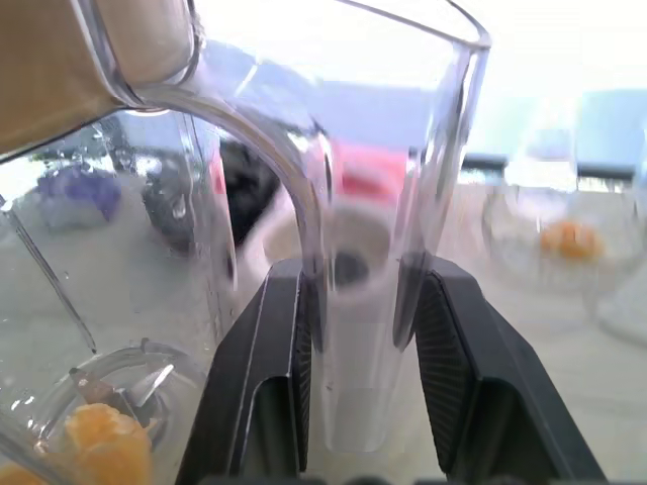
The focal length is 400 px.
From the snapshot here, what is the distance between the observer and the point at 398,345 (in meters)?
0.091

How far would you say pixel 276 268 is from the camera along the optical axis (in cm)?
8.3

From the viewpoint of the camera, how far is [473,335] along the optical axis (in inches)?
2.54

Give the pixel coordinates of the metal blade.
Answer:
[132,388]

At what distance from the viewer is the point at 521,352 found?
6.3 cm

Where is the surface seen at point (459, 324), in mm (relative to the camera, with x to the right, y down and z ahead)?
(23, 14, 67)

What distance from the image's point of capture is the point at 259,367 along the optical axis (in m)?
0.060

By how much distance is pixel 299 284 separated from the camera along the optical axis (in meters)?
0.076

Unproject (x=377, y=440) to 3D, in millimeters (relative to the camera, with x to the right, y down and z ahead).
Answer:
(17, 58, 117)

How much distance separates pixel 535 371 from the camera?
0.201ft

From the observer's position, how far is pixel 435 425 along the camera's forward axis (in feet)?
0.241
